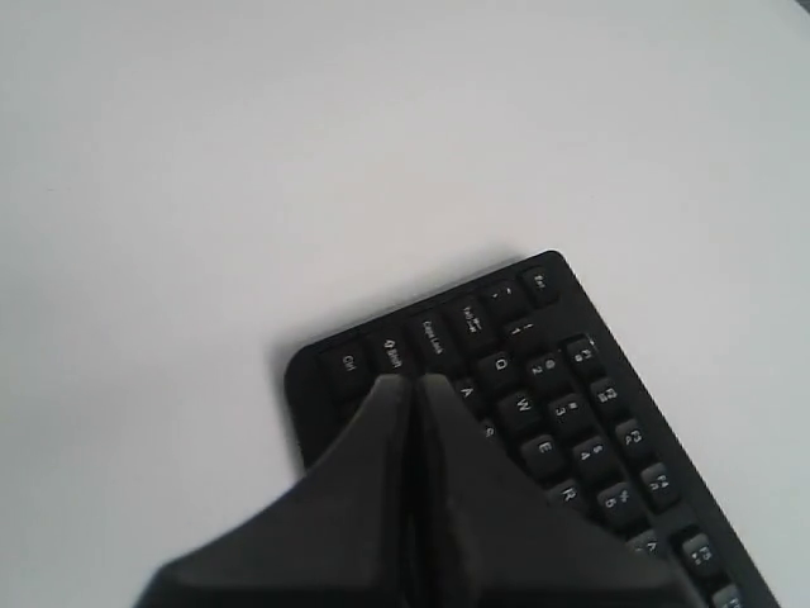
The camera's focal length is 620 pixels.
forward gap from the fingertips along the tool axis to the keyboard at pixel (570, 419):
11.8 centimeters
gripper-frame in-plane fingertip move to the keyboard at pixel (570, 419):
right 6.8 centimeters / down 6.9 centimeters
